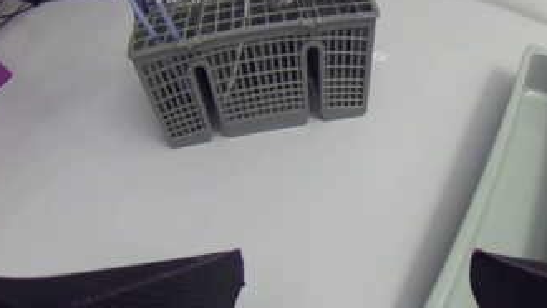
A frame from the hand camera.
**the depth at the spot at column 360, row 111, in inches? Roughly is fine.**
About 15 in.

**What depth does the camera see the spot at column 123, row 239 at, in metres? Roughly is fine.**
It's about 0.32 m away.

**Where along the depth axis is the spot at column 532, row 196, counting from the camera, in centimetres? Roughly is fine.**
About 28 cm.

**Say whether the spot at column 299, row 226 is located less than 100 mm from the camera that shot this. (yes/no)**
no

